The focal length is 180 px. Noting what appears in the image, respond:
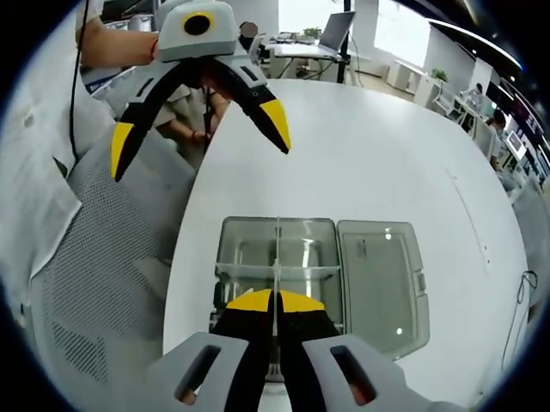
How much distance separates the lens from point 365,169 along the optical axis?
28.4cm

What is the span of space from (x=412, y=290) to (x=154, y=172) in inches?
14.43

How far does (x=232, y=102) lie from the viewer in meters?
0.440

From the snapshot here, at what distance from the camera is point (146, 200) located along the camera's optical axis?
0.664ft

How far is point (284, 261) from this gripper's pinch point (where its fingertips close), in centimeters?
7.6

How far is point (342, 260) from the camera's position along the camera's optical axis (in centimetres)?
16.8

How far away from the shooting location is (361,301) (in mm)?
150

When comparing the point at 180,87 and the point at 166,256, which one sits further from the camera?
the point at 180,87

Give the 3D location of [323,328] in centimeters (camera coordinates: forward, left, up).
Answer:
(6.4, -2.0, -5.1)

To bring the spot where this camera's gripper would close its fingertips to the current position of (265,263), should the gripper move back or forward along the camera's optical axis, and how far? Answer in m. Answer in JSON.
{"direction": "forward", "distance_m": 0.074}

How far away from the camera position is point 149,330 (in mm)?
148

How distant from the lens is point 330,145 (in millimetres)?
318

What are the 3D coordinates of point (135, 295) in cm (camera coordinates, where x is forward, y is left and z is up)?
(15.7, 17.4, -10.6)

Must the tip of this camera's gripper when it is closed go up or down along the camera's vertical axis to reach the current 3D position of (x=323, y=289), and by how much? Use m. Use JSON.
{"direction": "down", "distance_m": 0.025}

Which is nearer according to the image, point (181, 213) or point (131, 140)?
point (131, 140)

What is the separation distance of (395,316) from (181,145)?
0.860 metres

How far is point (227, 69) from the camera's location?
13.0cm

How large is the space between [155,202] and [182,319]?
16.0 cm

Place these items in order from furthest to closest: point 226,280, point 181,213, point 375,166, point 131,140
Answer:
point 375,166 > point 181,213 > point 226,280 > point 131,140

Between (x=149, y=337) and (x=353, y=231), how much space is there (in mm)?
283

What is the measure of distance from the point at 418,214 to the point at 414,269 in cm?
12.0

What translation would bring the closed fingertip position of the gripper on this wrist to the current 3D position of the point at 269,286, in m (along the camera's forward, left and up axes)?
(0.061, 0.011, -0.021)

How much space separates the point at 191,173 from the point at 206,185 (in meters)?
0.042

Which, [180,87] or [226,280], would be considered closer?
[226,280]

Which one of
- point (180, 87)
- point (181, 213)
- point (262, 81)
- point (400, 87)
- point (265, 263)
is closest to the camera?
point (262, 81)

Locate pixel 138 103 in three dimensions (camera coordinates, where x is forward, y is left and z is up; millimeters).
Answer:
(100, 115, 90)

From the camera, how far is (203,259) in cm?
20.4
